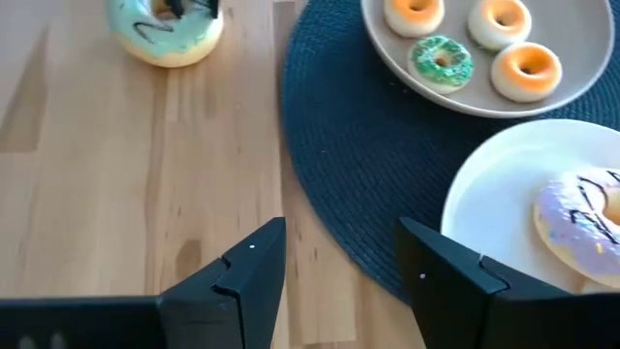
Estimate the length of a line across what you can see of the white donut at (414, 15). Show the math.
True size ≈ 4.6 cm
Edges: (386, 18), (442, 18)
Size in the image = 442 - 386 = 56 px
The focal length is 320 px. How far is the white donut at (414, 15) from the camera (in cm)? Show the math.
Depth = focal length × true size / size in the image = 320 × 4.6 / 56 = 26.3 cm
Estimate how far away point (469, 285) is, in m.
0.064
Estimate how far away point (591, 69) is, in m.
0.236
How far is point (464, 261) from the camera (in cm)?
7.1
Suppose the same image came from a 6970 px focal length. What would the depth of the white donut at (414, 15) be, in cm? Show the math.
Depth = focal length × true size / size in the image = 6970 × 4.6 / 56 = 572.5 cm
